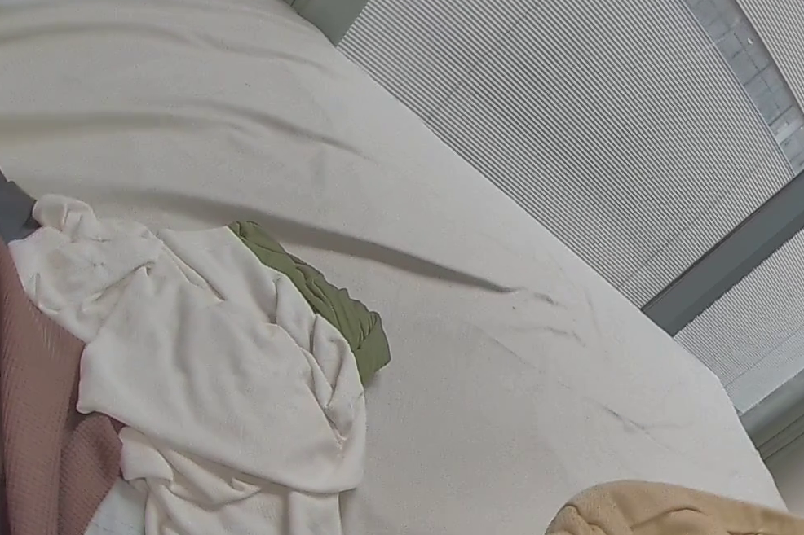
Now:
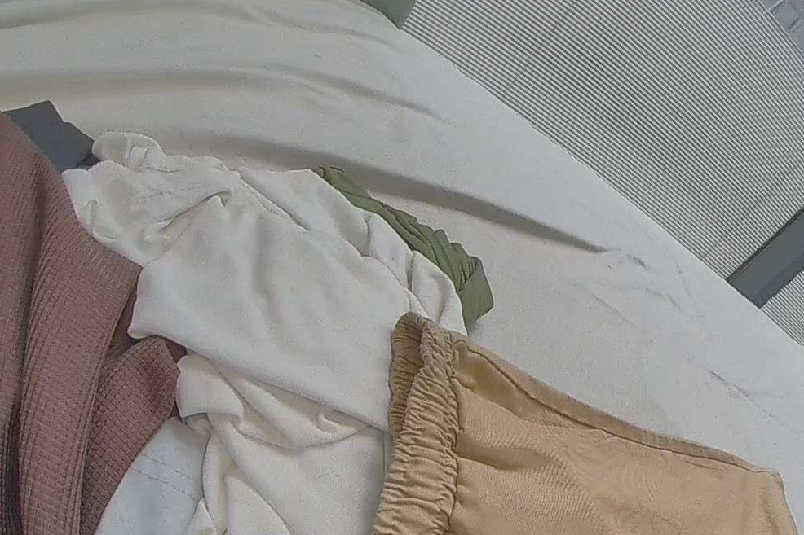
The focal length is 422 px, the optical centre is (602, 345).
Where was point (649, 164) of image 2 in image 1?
[571, 194]
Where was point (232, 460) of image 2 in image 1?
[167, 514]
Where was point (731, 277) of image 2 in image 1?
[648, 304]
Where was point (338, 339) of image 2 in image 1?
[248, 410]
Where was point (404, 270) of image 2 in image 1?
[306, 334]
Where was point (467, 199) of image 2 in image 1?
[377, 246]
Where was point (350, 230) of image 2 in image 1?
[260, 293]
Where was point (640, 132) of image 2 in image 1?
[564, 163]
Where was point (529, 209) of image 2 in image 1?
[439, 252]
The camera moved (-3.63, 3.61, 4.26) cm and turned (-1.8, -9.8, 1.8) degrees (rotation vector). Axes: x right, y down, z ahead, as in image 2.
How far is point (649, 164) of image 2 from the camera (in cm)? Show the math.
Same point in image 1: (571, 194)
Lens distortion: too large to triangulate
Depth by eye ≈ 119.2 cm
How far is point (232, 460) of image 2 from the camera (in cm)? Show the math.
Same point in image 1: (167, 514)
Lens distortion: too large to triangulate
Depth by eye ≈ 11.7 cm
